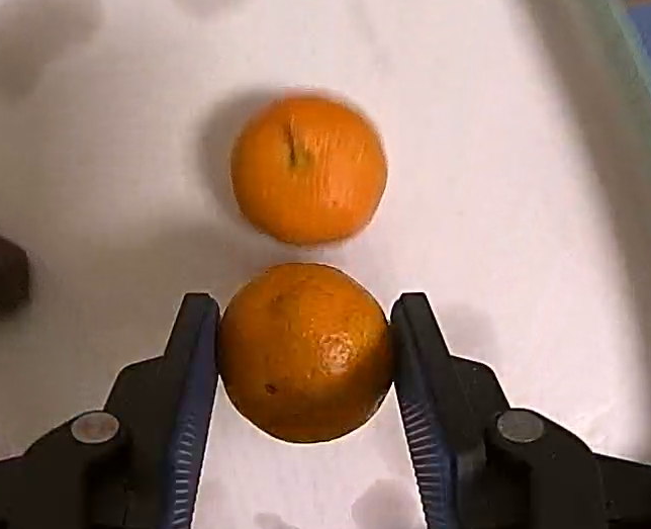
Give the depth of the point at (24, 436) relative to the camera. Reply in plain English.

The camera is separated from the point at (24, 436) by 17.2 cm.

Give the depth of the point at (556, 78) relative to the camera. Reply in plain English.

The camera is separated from the point at (556, 78) by 16.6 cm.

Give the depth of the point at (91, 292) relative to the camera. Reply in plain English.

The camera is separated from the point at (91, 292) by 17.5 cm.

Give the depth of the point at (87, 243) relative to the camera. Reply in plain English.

The camera is separated from the point at (87, 243) by 17.7 cm.

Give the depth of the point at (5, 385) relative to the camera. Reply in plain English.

The camera is separated from the point at (5, 385) by 17.4 cm.

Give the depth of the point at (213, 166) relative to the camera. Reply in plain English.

The camera is separated from the point at (213, 166) by 17.5 cm.

